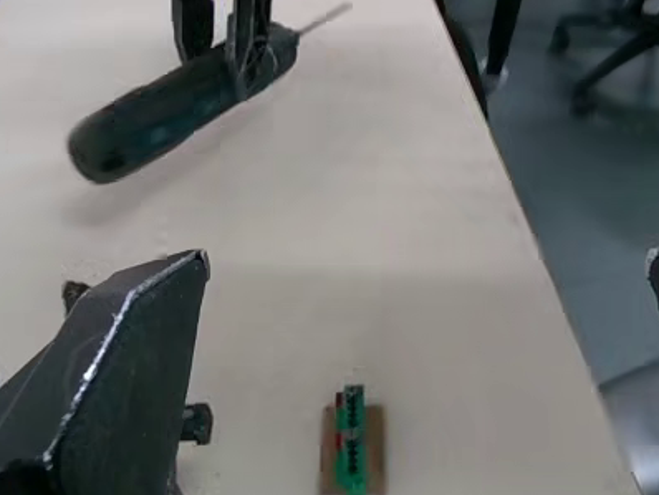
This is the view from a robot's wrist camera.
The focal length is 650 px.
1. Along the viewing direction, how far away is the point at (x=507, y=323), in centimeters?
Roughly 31.3 centimeters.
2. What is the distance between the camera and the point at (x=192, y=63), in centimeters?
Close to 37.7 centimeters.
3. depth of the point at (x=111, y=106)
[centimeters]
35.3 centimeters, roughly.
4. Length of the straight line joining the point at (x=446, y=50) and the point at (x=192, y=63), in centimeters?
20.6 centimeters
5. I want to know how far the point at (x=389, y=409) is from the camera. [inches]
Depth: 11.3 inches.
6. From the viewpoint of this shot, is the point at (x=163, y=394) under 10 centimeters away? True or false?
true
